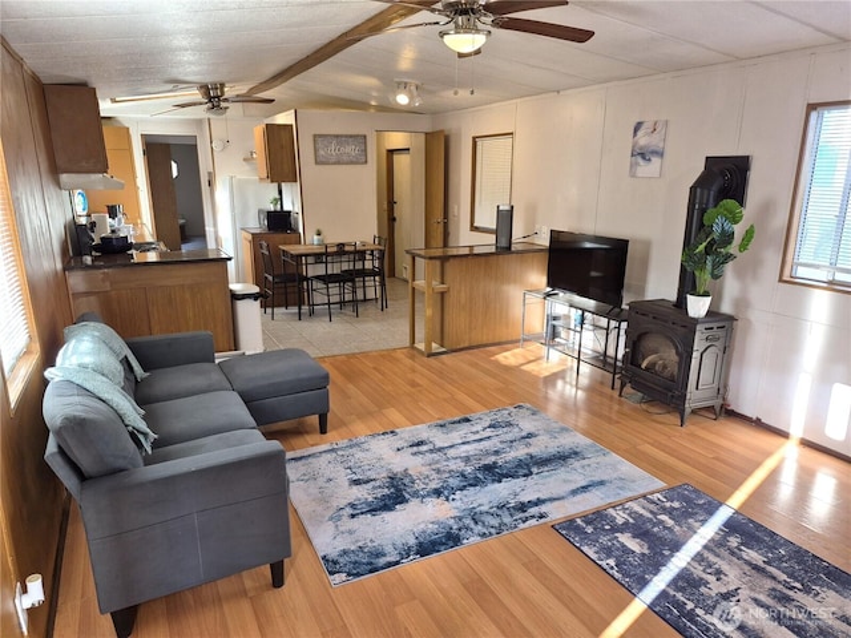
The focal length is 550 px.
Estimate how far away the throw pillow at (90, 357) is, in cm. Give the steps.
Opposite edges: (57, 354), (125, 375)
Actual size ≈ 33.8 cm
Size in pixels = √((125 − 57)² + (375 − 354)²) = 71 px
Depth = focal length × actual size ÷ size in pixels = 550 × 33.8 ÷ 71 = 261.8 cm
